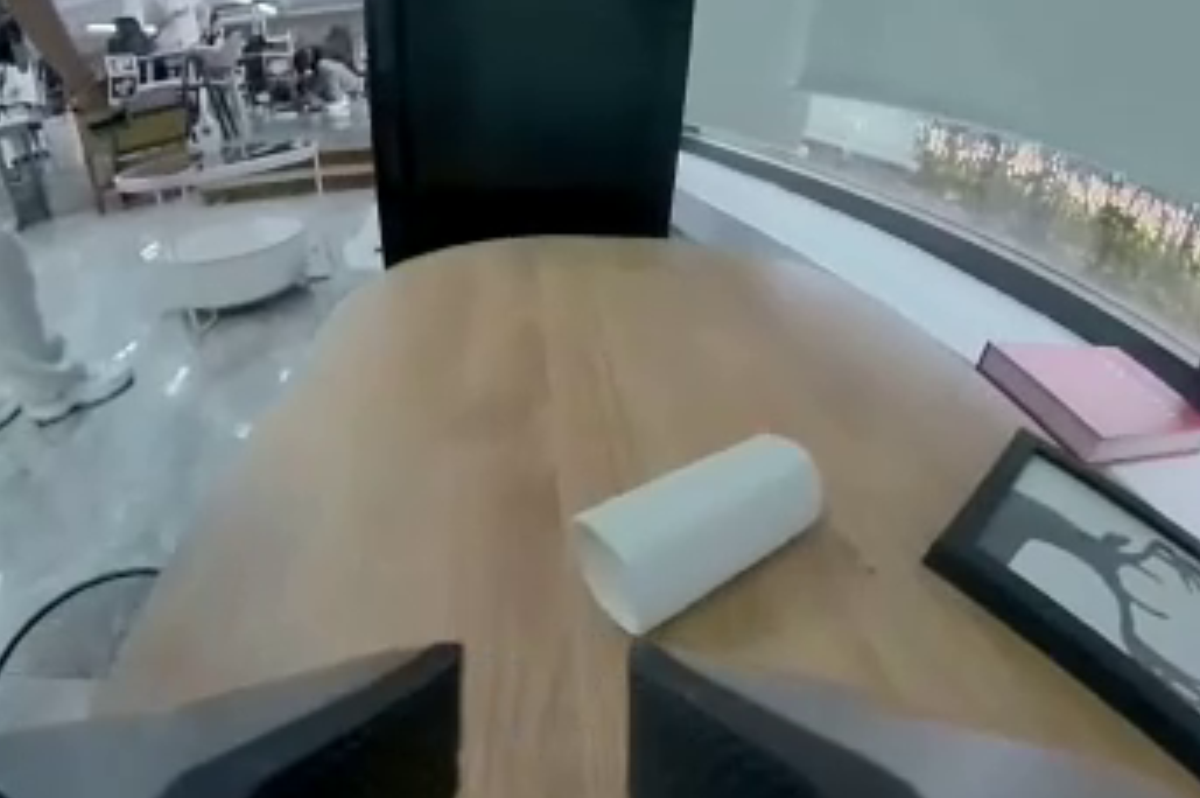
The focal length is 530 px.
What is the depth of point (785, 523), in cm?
19.8
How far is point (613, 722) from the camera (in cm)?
15.1
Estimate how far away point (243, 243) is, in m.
1.42
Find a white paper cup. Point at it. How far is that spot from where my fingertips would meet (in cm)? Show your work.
Where the fingertips would meet: at (505, 647), depth: about 10.7 cm
White paper cup: at (701, 526), depth: about 18.2 cm
Ahead = object depth - fingertip depth = 18.2 - 10.7 = 7.5 cm
Right of the fingertips: about 6.6 cm
Down from the fingertips: about -0.7 cm
Distance = sqrt(ahead^2 + right^2 + down^2) = sqrt(7.5^2 + 6.6^2 + (-0.7)^2) = 10.0 cm
